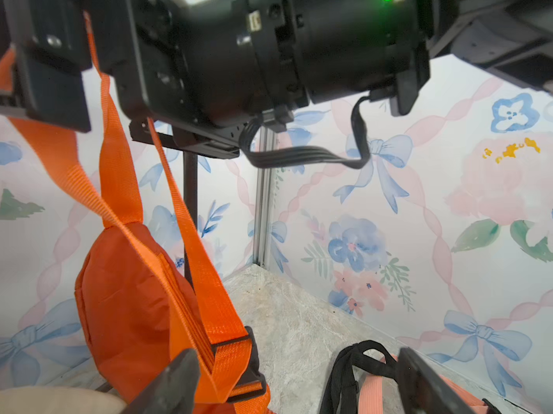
Quick one: depth of the spot at pixel (71, 34)?
(1) 3 cm
(2) 10 cm
(3) 2 cm
(4) 6 cm
Answer:
(2) 10 cm
Is the spot at pixel (42, 44) nearer the camera than the spot at pixel (478, 229), or is it the reverse?
(1) the spot at pixel (42, 44)
(2) the spot at pixel (478, 229)
Answer:
(1) the spot at pixel (42, 44)
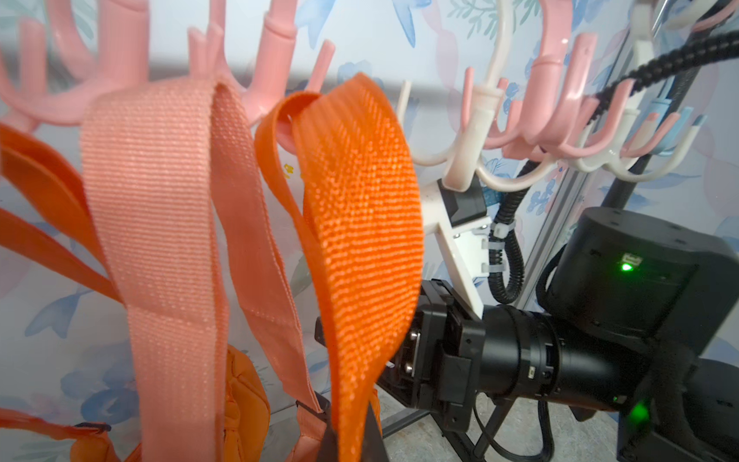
Quick one: depth of the spot at pixel (449, 257)?
(1) 19 cm
(2) 6 cm
(3) 10 cm
(4) 34 cm
Answer:
(1) 19 cm
Is the spot at pixel (618, 277) nearer the camera than the spot at pixel (356, 9), or is it the reverse?
(1) the spot at pixel (356, 9)
(2) the spot at pixel (618, 277)
Answer:
(2) the spot at pixel (618, 277)
